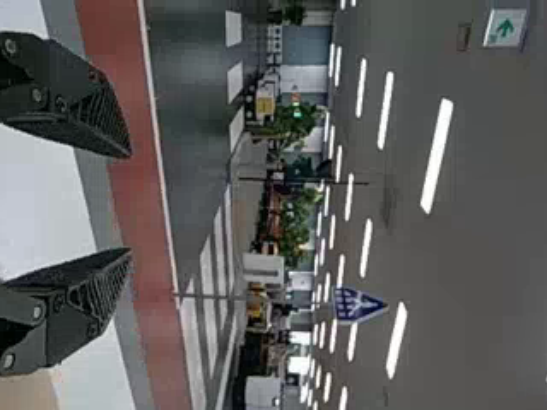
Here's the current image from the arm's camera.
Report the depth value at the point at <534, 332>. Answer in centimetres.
It's about 248 cm away.
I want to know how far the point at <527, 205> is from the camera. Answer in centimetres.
Approximately 256 cm.
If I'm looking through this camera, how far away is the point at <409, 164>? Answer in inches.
Roughly 202 in.
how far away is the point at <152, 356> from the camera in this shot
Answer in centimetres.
I'd estimate 310 cm.
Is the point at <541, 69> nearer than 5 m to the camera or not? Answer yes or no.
Yes
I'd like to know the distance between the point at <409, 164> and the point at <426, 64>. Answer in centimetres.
roughly 131 cm
